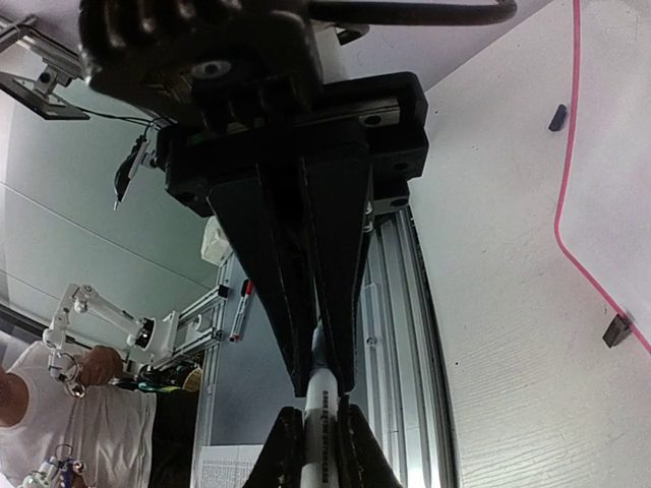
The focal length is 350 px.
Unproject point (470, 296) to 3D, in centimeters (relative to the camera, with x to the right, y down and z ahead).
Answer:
(17.4, 6.0, 37.1)

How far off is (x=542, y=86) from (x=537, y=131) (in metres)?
0.09

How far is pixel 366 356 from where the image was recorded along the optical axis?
43.0 cm

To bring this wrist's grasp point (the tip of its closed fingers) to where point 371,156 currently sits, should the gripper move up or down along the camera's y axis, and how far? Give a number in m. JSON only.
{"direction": "up", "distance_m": 0.083}

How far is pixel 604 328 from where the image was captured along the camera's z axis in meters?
0.24

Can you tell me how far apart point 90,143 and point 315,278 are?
1.38 m

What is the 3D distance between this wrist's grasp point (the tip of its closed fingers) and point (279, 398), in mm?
490

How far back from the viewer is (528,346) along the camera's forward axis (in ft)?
0.96

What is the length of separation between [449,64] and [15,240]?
2129mm

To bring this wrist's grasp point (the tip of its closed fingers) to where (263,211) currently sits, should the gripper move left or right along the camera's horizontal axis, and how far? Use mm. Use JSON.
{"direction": "left", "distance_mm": 20}

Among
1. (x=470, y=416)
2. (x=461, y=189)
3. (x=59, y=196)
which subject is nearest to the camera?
(x=470, y=416)

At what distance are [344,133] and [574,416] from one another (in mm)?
311

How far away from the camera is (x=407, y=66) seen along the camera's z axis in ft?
1.90

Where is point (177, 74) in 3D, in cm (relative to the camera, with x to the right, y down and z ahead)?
(-2.3, -2.8, 4.9)

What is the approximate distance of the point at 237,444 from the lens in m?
0.56

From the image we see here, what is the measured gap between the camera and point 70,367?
73.1 cm

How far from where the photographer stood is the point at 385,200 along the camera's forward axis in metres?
0.15

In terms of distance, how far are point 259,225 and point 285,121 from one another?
0.118 ft

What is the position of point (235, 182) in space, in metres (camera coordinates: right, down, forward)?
(-0.027, -0.020, 0.110)

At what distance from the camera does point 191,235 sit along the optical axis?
1.51 m

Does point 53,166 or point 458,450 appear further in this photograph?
point 53,166

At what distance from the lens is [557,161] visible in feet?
1.13

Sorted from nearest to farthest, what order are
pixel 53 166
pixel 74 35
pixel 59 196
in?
pixel 74 35, pixel 53 166, pixel 59 196

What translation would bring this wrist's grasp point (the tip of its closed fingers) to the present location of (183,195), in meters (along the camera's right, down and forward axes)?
(-0.052, -0.069, 0.028)

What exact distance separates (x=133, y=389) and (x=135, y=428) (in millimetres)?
134

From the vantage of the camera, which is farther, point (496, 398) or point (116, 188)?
point (116, 188)

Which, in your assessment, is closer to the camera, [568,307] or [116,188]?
[568,307]
